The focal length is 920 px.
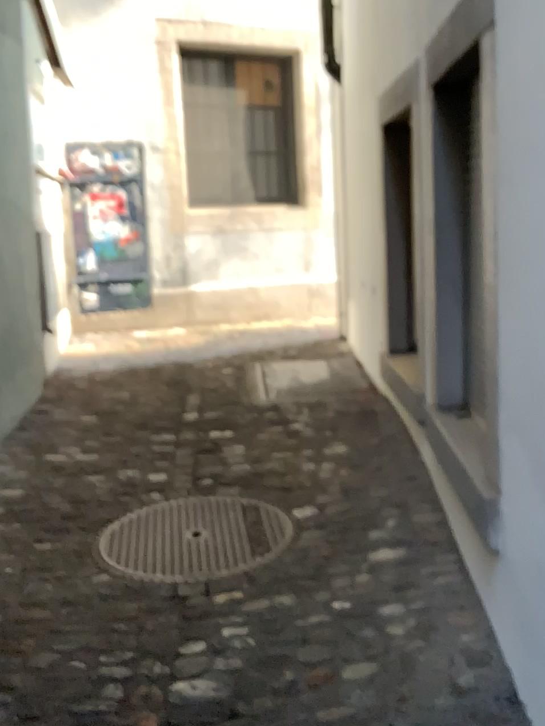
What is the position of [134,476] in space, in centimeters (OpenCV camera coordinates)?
(-58, 47, 389)

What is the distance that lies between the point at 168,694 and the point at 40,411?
271cm

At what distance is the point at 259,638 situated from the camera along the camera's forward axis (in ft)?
8.35

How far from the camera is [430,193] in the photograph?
338 cm

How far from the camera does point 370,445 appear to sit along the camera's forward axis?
13.4 ft

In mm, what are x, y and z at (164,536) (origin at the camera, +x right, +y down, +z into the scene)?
(-379, 611, 3283)

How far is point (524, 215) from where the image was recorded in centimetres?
188

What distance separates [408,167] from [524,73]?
2146 mm

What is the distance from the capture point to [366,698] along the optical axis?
7.26 ft

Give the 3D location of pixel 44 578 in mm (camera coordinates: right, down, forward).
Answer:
(-724, 687, 2981)

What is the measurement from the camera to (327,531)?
3210 mm

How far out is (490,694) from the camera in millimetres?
2162

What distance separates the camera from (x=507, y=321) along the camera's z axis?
82.4 inches

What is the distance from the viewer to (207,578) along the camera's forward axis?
294 cm
